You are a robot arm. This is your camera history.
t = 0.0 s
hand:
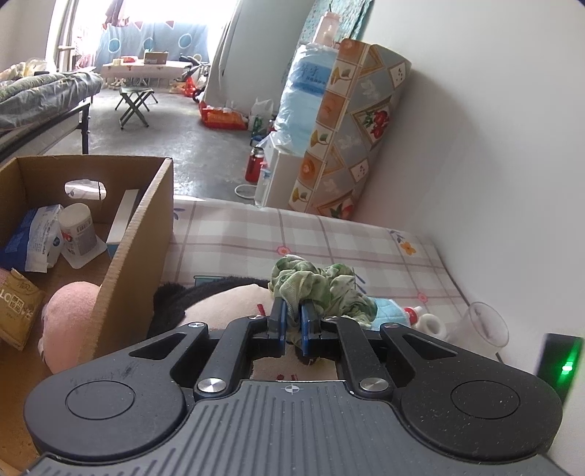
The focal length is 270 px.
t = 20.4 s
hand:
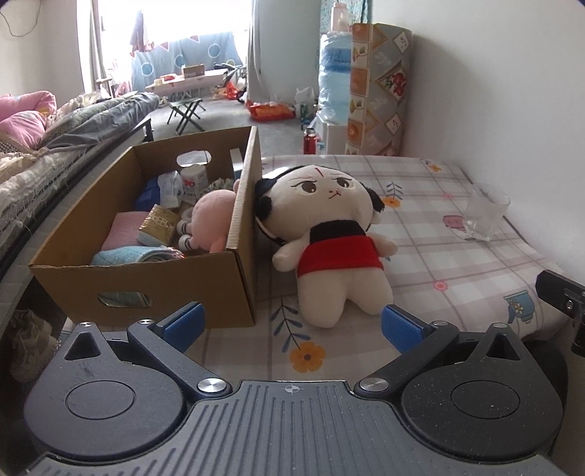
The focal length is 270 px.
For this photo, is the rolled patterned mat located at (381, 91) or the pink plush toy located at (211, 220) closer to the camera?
The pink plush toy is in front.
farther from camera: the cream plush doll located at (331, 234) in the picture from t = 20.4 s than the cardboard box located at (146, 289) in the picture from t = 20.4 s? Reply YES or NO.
YES
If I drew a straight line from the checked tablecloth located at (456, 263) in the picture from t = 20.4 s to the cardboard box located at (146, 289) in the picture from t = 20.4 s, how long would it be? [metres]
Estimated: 0.389 meters.
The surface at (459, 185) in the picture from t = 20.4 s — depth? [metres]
Its depth is about 0.528 meters.
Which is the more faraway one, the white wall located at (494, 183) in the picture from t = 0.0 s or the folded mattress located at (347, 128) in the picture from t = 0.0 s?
That's the folded mattress.
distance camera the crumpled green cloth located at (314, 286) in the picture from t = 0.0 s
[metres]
The depth is 0.132 meters.
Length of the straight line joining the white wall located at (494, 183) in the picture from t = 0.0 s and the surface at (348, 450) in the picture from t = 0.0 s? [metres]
Estimated: 0.512 meters.
